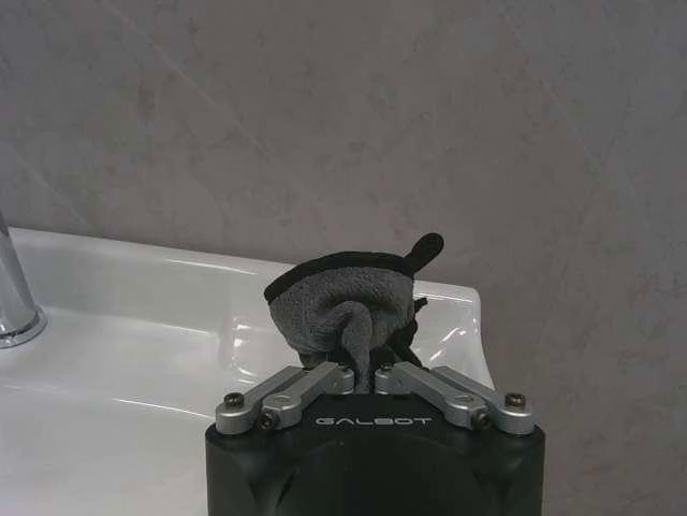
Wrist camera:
(1) Along the viewing direction, how far away is the spot at pixel x=560, y=91, in cm?
Solution: 31.6
(2) How far off is the spot at pixel x=552, y=181 from whoever took this picture, in cm?
Solution: 34.6
(3) Which sits closer to the camera, the spot at pixel x=194, y=210 or the spot at pixel x=25, y=475, in this frame?
Solution: spot at pixel x=25, y=475
(4) Roughly how far is the spot at pixel x=194, y=210 from the spot at pixel x=25, y=475 in the actual scene, in cm?
Solution: 22.9
(5) Is the gap between the camera and the spot at pixel x=152, y=180 smaller than 19 cm? Answer yes or no.
Solution: No
(6) Taking depth into account, what's the distance between the spot at pixel x=552, y=181 and the spot at pixel x=560, y=91, in cm?
Solution: 7.0
(7) need distance the spot at pixel x=152, y=180 to the spot at pixel x=524, y=238
I need it in cm.
Solution: 33.2
(8) Need depth of the spot at pixel x=433, y=350 from the camera. I need it in cm.
Solution: 35.4
